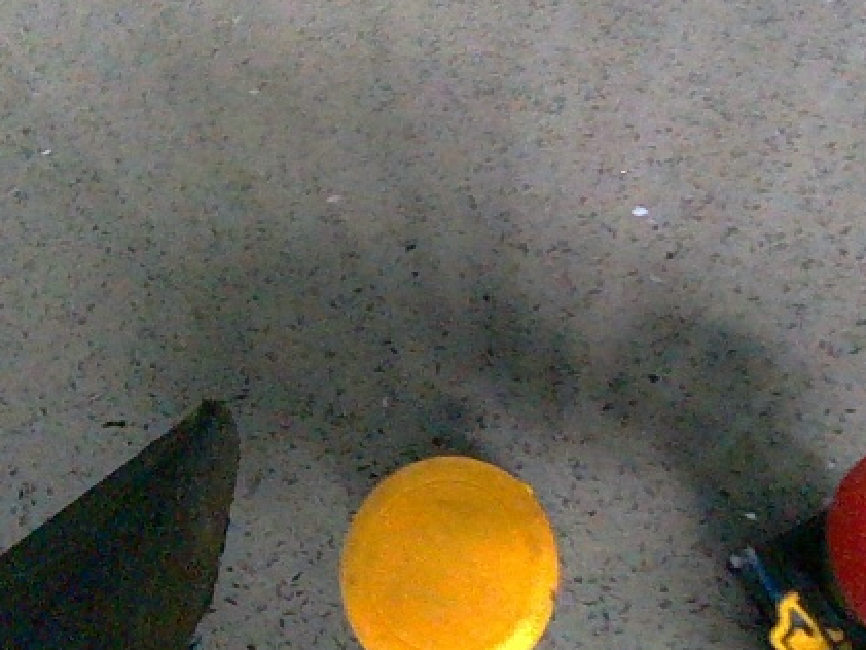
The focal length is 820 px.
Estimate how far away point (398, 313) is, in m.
0.244
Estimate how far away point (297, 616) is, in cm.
20.3
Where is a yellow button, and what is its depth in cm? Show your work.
Pixel: (451, 552)
Endpoints: (342, 573), (558, 573)
Size in the image = 558 − 342 = 216 px
Physical size ≈ 3.7 cm
Distance from the camera = focal length × physical size ÷ size in the image = 820 × 3.7 ÷ 216 = 14.0 cm
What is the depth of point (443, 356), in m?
0.236
